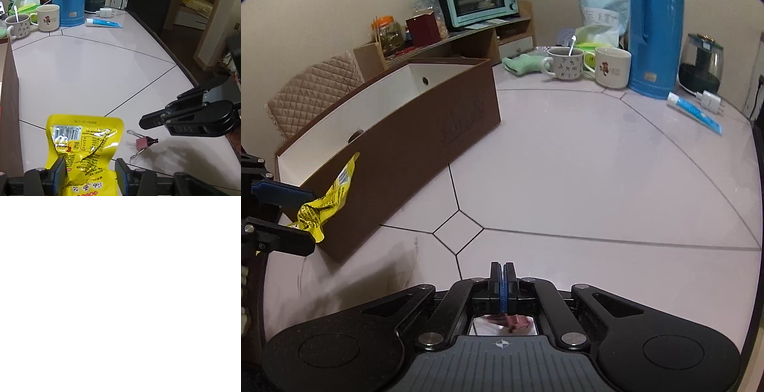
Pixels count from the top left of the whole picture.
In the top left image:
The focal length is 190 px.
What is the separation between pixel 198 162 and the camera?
0.337 metres

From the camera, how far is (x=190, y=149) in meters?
0.355

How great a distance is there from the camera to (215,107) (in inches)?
7.23

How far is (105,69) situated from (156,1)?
79.3cm

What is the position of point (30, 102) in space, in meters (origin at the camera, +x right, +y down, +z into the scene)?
(-0.188, 0.007, 0.355)

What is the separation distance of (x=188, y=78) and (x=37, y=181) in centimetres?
53.7

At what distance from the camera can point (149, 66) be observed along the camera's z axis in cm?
53.2

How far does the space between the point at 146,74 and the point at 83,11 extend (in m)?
0.362

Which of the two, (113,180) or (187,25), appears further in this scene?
(187,25)

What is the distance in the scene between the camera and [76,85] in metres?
0.418

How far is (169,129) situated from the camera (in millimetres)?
214

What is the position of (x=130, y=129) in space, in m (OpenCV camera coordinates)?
(0.020, 0.060, 0.350)

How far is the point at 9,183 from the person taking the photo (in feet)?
0.256

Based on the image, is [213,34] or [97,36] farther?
[213,34]

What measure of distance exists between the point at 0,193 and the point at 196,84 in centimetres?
54.5

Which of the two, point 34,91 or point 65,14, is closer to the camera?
point 34,91

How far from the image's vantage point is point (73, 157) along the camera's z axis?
149 mm

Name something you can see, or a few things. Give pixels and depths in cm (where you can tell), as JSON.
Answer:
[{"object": "brown box", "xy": [8, 107]}, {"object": "yellow snack packet", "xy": [84, 147], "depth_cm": 15.5}, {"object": "pink binder clip", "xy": [142, 144]}, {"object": "toothpaste tube", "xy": [103, 23], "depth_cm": 65.8}]
